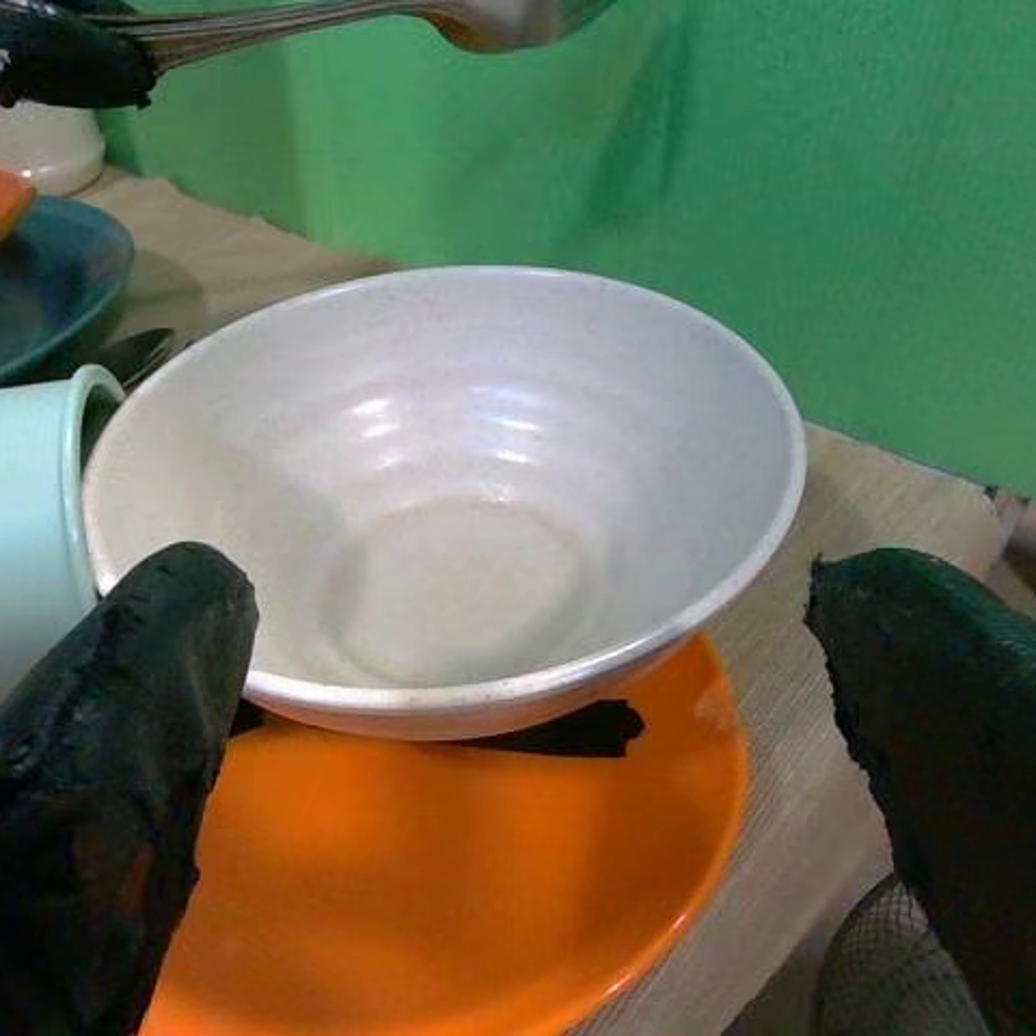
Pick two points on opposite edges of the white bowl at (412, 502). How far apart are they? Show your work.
Actual span ≈ 13.8 cm
Edges: (85, 502), (799, 502)
Apparent span = 799 - 85 = 714 px
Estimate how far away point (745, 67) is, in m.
0.257
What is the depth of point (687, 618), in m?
0.143
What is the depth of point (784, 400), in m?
0.187
